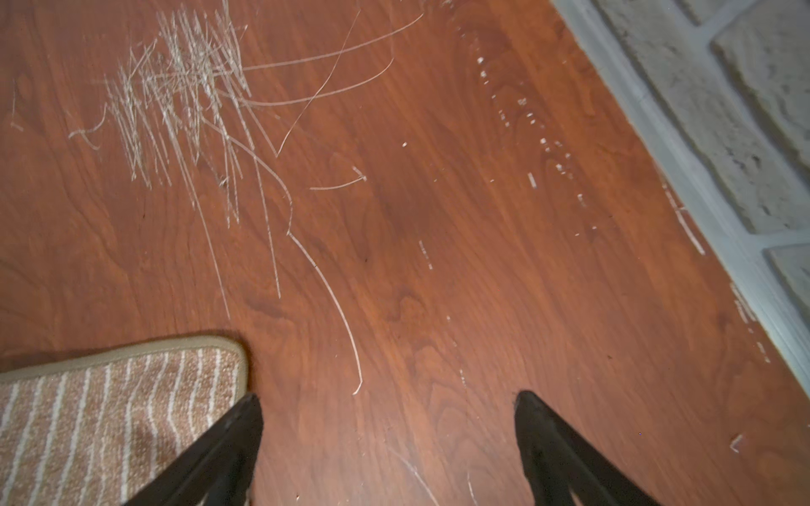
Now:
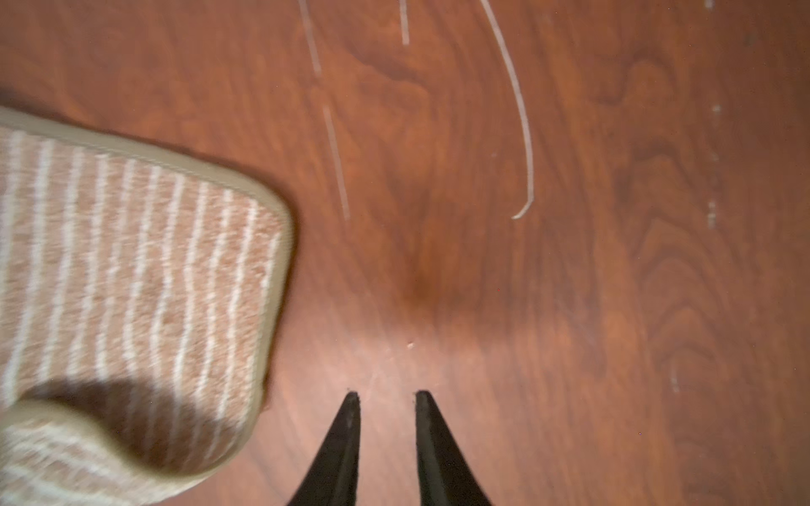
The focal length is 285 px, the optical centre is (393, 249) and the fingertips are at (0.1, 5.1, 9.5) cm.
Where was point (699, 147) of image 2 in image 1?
[445, 339]
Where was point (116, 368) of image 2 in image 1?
out of view
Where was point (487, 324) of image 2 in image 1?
[347, 472]
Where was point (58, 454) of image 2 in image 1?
out of view
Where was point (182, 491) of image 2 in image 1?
out of view
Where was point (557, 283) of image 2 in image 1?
[387, 434]
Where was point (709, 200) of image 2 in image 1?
[459, 369]
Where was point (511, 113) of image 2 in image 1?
[342, 330]
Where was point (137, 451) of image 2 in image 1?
out of view
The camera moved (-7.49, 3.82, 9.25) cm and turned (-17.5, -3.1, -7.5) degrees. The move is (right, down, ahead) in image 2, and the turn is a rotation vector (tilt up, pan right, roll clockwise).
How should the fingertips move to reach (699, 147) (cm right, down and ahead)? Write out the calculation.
Match in image 1: (445, 339)
Lens distortion: small
With the camera's turn undone = (445, 339) rotated by (17.5, 3.1, 7.5) degrees = (452, 256)
Parallax in x = 452 - 699 = -247 px
Pixels from centre = 452 - 393 = 59 px
Depth = (focal length · move right - pixels from centre · move ahead) / parallax = (285 · (-7.49) - 59 · 9.25) / (-247) = (-2134.65 - 545.75) / (-247) = -2680.4 / (-247) = 10.9 cm
Right of the camera ≈ 11.8 cm
Down from the camera ≈ -3.6 cm
Offset = (right, down, depth) - fingertips = (11.8, -3.6, 10.9) - (0.1, 5.1, 9.5) = (11.7, -8.7, 1.4) cm
Between the fingers? no
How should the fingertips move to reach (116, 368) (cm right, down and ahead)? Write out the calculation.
Match in image 1: out of view, so can't triangulate
Estimated depth ≈ 14.4 cm
Right of the camera ≈ -14.1 cm
Down from the camera ≈ 5.6 cm
Offset = (right, down, depth) - fingertips = (-14.1, 5.6, 14.4) - (0.1, 5.1, 9.5) = (-14.2, 0.5, 4.9) cm
Between the fingers? no
